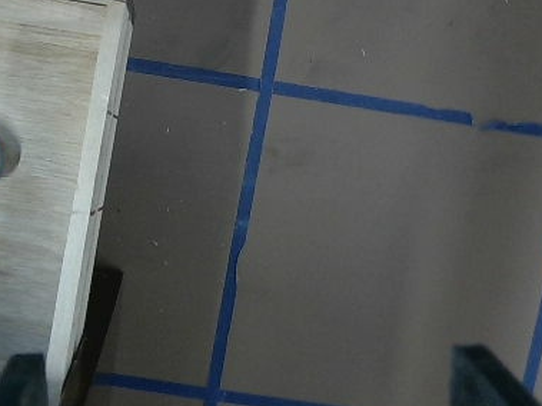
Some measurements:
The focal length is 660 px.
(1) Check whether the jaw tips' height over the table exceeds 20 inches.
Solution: No.
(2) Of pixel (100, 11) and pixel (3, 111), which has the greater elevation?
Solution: pixel (100, 11)
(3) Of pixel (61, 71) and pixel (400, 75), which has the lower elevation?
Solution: pixel (400, 75)
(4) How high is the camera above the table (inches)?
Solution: 19.1
